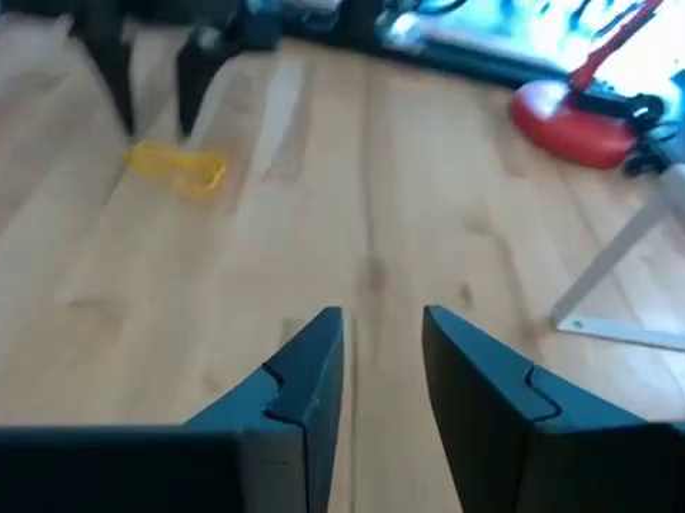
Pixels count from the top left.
The nearer to the camera, of pixel (297,170) and pixel (40,473), is pixel (40,473).
Seen from the camera, pixel (351,274) lies at a depth of 0.325 meters.
Pixel (171,84) appears at a camera distance of 0.439 meters.
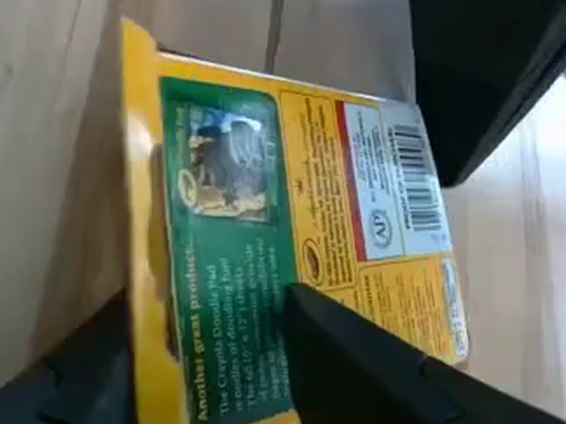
The nearer to the camera, of pixel (117,398) and pixel (299,196), is pixel (117,398).
Seen from the camera, pixel (96,198) lies at a depth of 0.105 meters.
Pixel (7,290) appears at a camera distance of 0.090 meters.
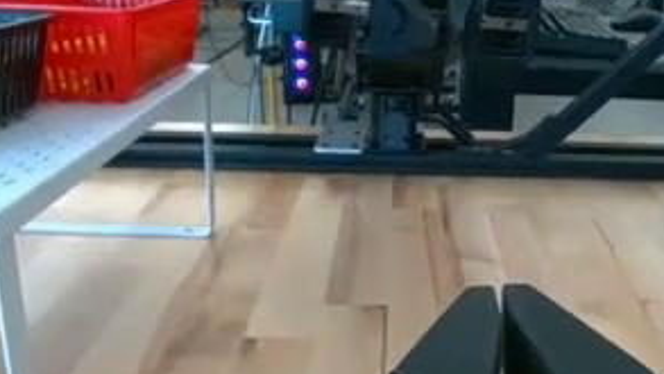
The nearer to the camera, of pixel (520,75) and pixel (44,295), is pixel (44,295).
Seen from the camera, pixel (64,239) lies at a depth of 0.607 meters.
Pixel (286,363) appears at a camera distance of 0.428 meters.
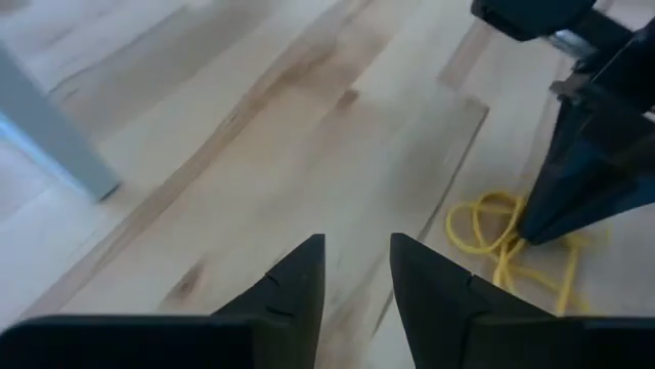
The nearer to the camera, of pixel (279,285) and pixel (519,107), is pixel (279,285).
Seen from the camera, pixel (41,271) lies at a depth of 0.147 meters.
Pixel (143,161) appears at a camera distance of 0.179 meters.
